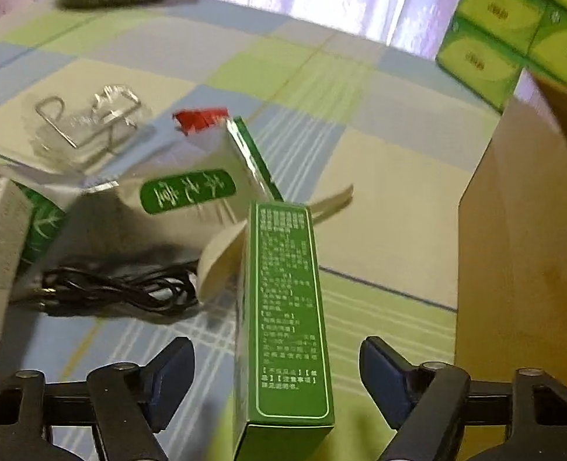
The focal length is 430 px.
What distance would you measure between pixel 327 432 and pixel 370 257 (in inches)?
5.94

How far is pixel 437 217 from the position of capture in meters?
0.315

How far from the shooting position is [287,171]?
12.63 inches

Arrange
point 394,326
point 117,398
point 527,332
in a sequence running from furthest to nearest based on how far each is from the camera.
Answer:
1. point 394,326
2. point 527,332
3. point 117,398

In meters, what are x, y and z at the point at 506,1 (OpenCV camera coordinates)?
(0.276, -0.282, 0.435)

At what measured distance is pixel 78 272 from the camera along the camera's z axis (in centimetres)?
20.2

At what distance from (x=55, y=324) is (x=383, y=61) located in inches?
19.35

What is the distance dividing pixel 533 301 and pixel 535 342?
0.068ft

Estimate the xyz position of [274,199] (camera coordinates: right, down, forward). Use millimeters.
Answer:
(-6, -19, 268)

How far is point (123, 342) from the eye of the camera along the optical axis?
19.9 cm

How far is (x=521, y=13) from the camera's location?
0.422 metres

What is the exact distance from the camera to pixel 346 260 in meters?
0.268

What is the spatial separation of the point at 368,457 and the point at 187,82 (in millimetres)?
348

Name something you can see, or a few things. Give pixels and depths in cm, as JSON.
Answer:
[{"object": "slim green box", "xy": [285, 304], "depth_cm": 16.7}, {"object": "open cardboard box", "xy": [553, 274], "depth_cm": 14.4}]

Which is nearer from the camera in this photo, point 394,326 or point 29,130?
point 394,326

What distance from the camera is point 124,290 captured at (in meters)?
0.203

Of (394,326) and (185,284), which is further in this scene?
(394,326)

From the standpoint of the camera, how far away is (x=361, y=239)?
0.930ft
